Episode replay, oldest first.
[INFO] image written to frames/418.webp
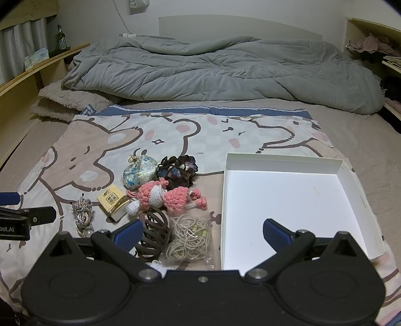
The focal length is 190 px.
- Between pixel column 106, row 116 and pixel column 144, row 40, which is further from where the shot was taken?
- Pixel column 144, row 40
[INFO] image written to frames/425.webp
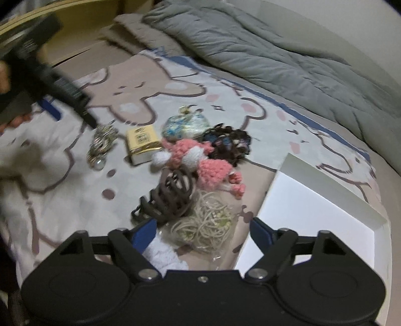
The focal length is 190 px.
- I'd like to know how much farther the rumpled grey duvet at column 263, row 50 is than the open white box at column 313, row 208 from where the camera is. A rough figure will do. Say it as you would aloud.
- Thirty-six centimetres
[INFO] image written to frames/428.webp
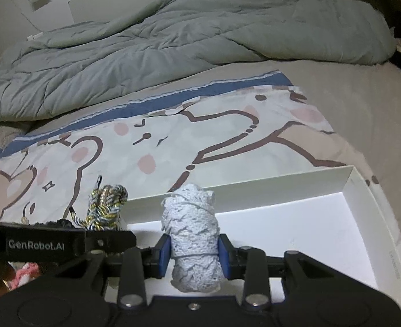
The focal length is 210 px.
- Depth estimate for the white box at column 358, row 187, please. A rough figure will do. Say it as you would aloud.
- Twenty-one centimetres
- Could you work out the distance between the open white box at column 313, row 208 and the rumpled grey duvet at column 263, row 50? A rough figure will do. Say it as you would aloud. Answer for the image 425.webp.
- Seventy-two centimetres
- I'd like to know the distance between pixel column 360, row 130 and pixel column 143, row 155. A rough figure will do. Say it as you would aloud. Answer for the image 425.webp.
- Eighty-five centimetres
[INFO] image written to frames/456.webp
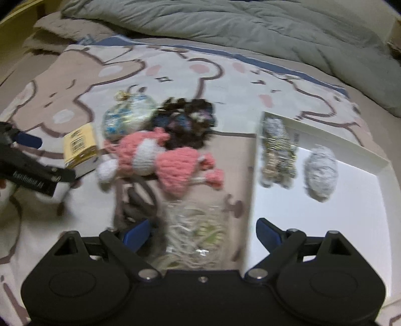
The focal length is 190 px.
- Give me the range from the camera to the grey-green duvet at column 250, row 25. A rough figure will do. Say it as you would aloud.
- Fifty centimetres
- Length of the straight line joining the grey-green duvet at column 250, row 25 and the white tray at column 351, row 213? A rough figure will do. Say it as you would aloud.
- Sixty-six centimetres
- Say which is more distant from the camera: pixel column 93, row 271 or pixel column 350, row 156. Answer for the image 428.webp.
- Pixel column 350, row 156
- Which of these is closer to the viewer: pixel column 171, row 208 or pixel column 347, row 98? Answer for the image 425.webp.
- Pixel column 171, row 208
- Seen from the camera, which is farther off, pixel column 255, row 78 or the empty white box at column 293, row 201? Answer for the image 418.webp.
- Pixel column 255, row 78
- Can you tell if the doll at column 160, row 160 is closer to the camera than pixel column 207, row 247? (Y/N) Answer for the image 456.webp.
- N
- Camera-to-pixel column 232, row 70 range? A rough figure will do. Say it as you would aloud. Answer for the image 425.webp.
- Sixty-eight centimetres
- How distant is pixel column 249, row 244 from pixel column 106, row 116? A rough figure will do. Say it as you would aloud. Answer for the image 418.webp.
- Sixty-six centimetres
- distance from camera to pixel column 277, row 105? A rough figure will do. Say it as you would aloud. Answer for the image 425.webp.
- Fifty-seven centimetres
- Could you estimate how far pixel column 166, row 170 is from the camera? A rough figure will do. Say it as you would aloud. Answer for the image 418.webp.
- Forty centimetres
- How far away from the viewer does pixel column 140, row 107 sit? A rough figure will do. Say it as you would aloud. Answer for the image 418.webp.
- Seventy-five centimetres
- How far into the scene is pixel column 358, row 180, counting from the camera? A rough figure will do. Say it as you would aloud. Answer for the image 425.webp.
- Thirty-nine centimetres
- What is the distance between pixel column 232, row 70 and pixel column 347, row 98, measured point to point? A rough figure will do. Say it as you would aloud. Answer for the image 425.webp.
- Fifty-one centimetres
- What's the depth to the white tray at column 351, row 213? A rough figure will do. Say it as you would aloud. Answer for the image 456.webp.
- Twenty-three centimetres
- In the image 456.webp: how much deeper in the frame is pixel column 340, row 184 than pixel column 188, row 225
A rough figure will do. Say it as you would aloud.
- Nine centimetres
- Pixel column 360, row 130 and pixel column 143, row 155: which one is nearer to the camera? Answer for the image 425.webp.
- Pixel column 143, row 155
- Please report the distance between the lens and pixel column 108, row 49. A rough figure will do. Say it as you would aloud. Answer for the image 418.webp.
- Seventy-seven centimetres
